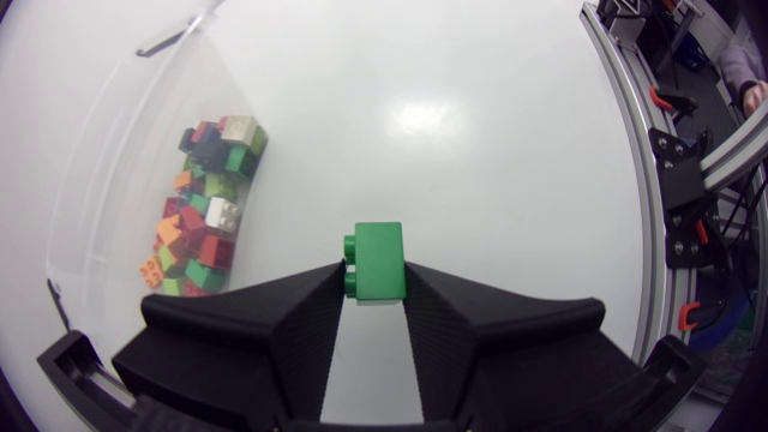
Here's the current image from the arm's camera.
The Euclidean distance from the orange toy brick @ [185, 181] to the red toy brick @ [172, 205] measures 24 mm.
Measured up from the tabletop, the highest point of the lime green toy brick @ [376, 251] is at 143 mm.
